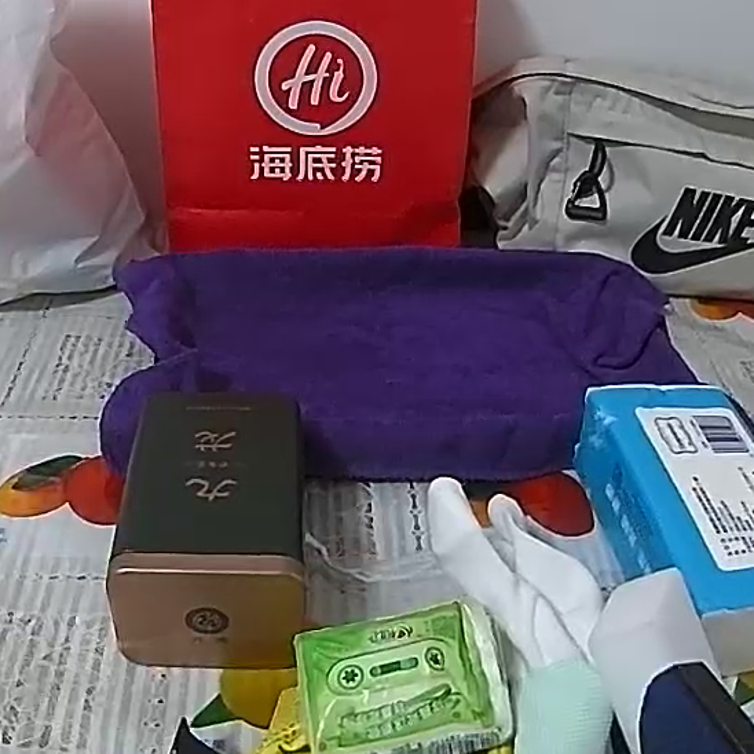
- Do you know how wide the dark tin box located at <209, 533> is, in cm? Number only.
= 7.7
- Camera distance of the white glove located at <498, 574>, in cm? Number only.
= 32.1
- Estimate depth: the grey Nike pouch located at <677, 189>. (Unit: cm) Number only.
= 58.8
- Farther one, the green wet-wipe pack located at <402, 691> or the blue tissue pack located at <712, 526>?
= blue tissue pack
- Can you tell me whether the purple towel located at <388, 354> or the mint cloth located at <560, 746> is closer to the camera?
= mint cloth
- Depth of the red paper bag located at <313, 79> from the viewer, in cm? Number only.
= 55.6
